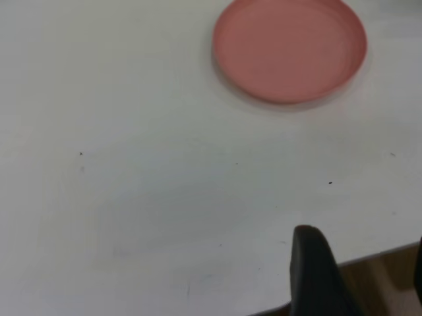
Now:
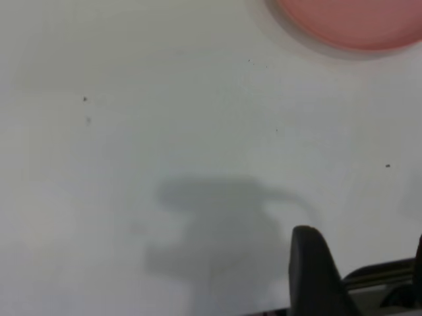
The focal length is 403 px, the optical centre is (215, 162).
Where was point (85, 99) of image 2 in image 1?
[81, 154]
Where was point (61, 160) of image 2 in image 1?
[55, 201]
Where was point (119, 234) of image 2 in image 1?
[102, 259]
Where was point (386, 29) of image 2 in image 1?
[310, 88]
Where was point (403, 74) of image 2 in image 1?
[328, 116]
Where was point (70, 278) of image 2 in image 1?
[55, 304]
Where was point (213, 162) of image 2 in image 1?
[186, 191]
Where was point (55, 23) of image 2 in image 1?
[59, 103]
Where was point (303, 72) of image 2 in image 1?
[252, 120]
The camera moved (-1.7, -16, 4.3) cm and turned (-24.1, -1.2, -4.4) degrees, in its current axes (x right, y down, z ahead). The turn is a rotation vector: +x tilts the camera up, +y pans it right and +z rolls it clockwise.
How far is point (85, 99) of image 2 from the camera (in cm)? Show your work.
Same point in image 1: (81, 154)
Lens distortion: small
With the camera's turn undone = (81, 154) rotated by (24.1, 1.2, 4.4) degrees = (84, -39)
Disparity in y = -39 - 99 = -138 px
Pixels from centre = -39 - 162 = -201 px
Depth = (focal length * move down - pixels from centre * move ahead) / disparity = (403 * (-16) - (-201) * 4.3) / (-138) = (-6448 - (-864.3)) / (-138) = -5583.7 / (-138) = 40.5 cm
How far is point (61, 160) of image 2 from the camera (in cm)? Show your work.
Same point in image 1: (55, 201)
Lens distortion: small
With the camera's turn undone = (55, 201) rotated by (24.1, 1.2, 4.4) degrees = (60, 14)
Disparity in y = 14 - 160 = -146 px
Pixels from centre = 14 - 162 = -148 px
Depth = (focal length * move down - pixels from centre * move ahead) / disparity = (403 * (-16) - (-148) * 4.3) / (-146) = (-6448 - (-636.4)) / (-146) = -5811.6 / (-146) = 39.8 cm
